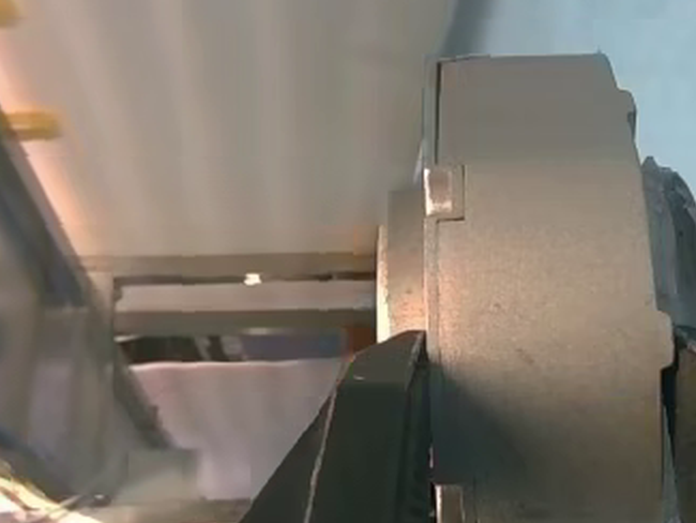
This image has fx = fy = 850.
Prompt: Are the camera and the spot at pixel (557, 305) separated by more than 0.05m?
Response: Yes.

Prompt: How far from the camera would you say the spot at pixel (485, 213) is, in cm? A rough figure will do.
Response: 10

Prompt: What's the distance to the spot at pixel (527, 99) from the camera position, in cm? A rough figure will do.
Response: 11

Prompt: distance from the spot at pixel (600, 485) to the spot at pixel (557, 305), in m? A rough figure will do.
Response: 0.02

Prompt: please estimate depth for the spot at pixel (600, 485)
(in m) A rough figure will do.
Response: 0.09

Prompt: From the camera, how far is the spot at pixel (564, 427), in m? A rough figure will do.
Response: 0.09

